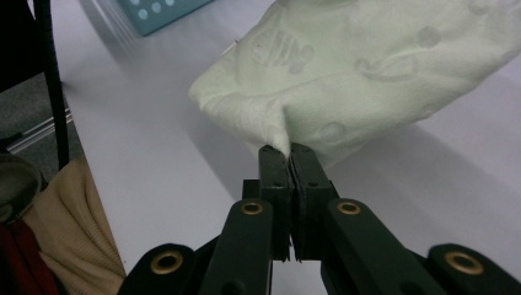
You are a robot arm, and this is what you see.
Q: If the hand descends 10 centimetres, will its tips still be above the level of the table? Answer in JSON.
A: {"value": false}
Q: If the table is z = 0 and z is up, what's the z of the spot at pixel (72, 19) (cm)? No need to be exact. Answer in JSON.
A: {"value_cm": 0}
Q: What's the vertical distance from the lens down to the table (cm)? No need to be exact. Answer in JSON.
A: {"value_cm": 16}
